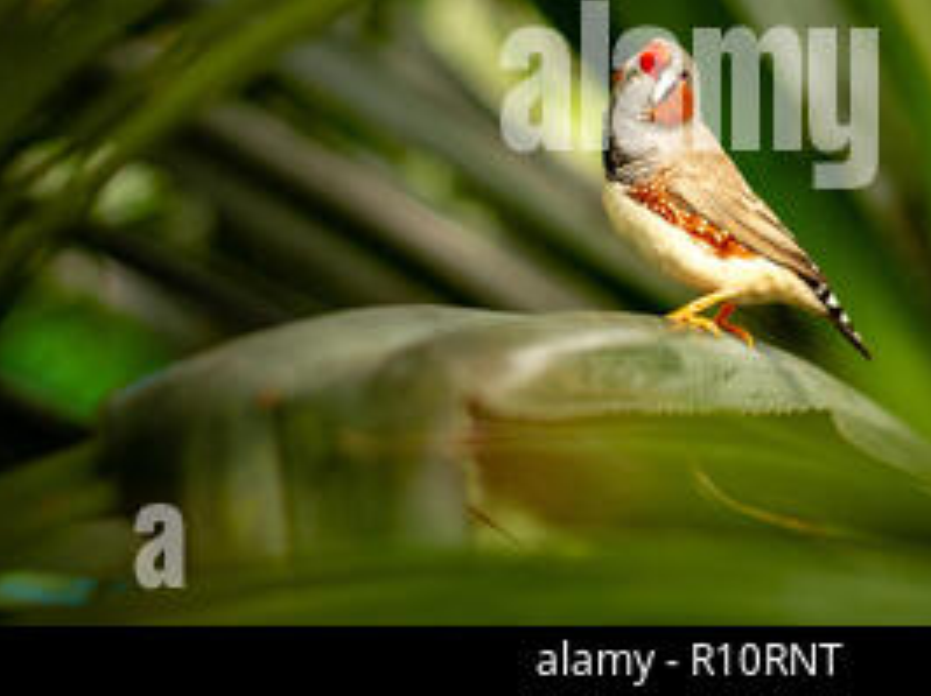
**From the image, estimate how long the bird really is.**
9.7cm

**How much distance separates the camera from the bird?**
57.3cm

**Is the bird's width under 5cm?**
Yes

